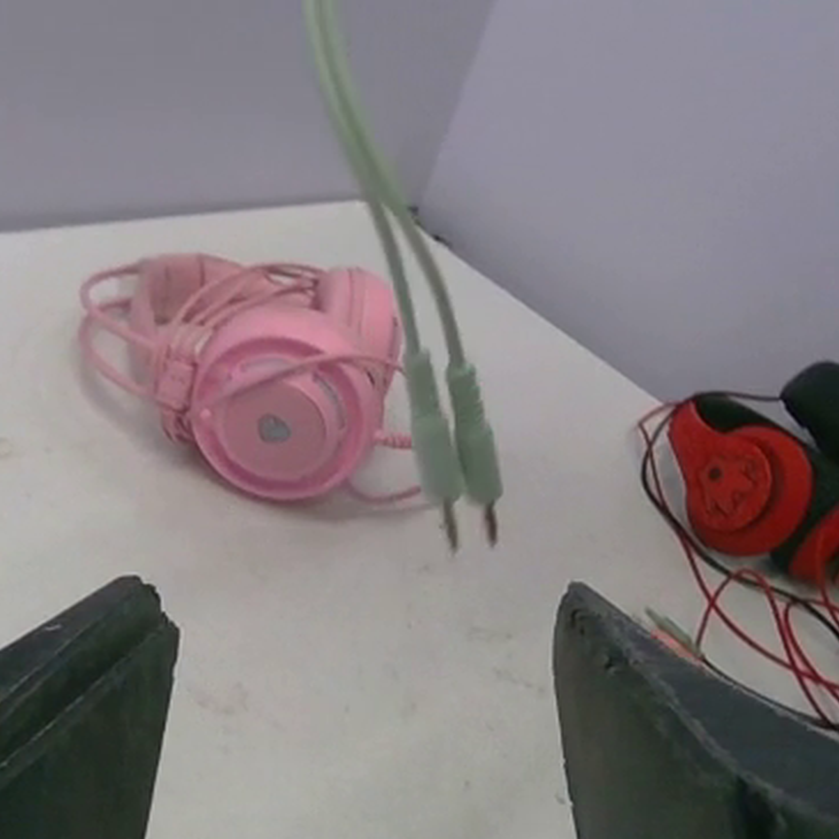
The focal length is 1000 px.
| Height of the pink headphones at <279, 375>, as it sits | 10.3 cm |
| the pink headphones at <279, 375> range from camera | 50.2 cm |
